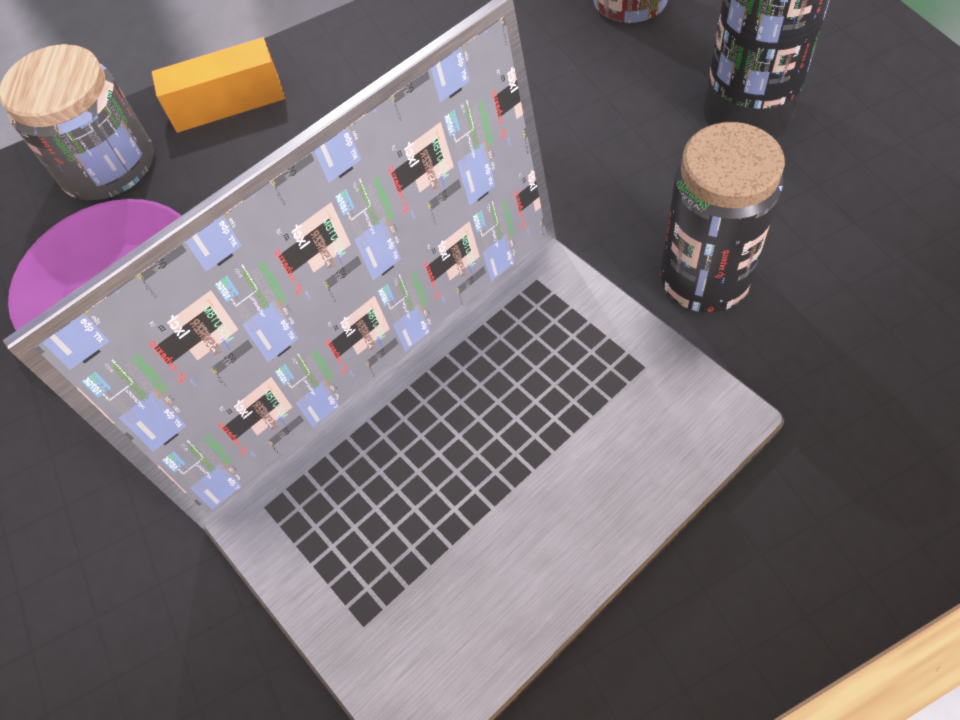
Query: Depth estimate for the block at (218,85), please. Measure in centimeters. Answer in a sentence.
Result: The block at (218,85) sits about 76.1 centimeters away.
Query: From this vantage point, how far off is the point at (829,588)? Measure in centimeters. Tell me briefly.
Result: 53.2 centimeters, roughly.
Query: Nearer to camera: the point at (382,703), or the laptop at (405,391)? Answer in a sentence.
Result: I'd say the point at (382,703).
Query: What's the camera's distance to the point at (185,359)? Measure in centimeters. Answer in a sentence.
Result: It's roughly 49.0 centimeters from the lens.
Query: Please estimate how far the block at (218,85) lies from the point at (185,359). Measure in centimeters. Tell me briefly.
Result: Roughly 37.3 centimeters.
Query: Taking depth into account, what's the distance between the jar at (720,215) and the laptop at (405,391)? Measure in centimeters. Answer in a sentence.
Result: I get 24.9 centimeters.
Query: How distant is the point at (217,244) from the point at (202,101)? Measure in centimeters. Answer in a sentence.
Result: I'd say 36.9 centimeters.
